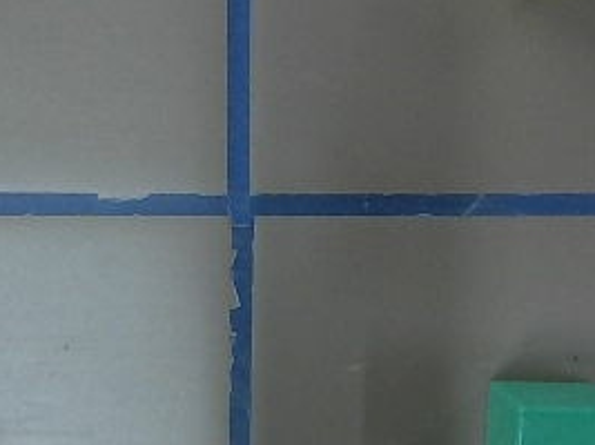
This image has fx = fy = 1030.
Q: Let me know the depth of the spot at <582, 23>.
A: It's roughly 0.474 m from the lens.
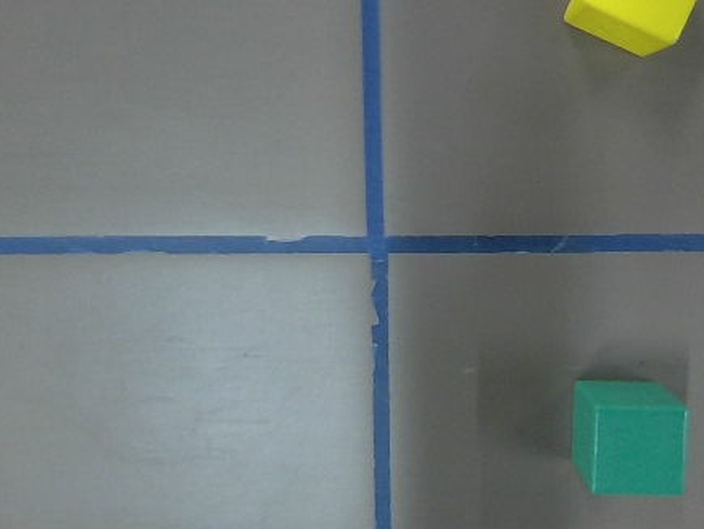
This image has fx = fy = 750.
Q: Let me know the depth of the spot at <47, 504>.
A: It's roughly 0.454 m from the lens.
